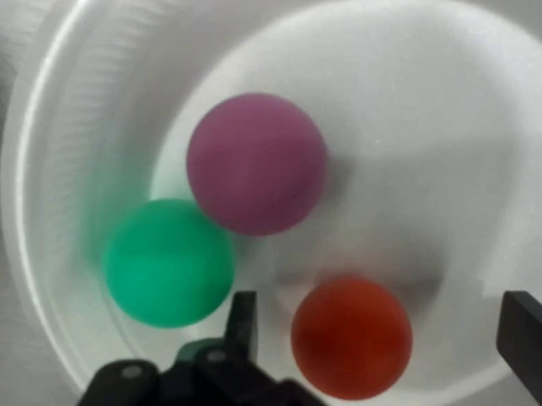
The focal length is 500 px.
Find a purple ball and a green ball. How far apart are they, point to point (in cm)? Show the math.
Purple ball: pixel (257, 163), depth: about 13.8 cm
Green ball: pixel (169, 262), depth: about 14.8 cm
Offset in the image plane: about 3.8 cm
Depth offset = 14.8 - 13.8 = 1.0 cm
Distance = sqrt(offset in the image plane^2 + depth offset^2) = sqrt(3.8^2 + 1.0^2) = 3.9 cm
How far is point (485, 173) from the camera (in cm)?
17.0
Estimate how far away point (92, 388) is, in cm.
10.6
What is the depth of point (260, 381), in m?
0.108
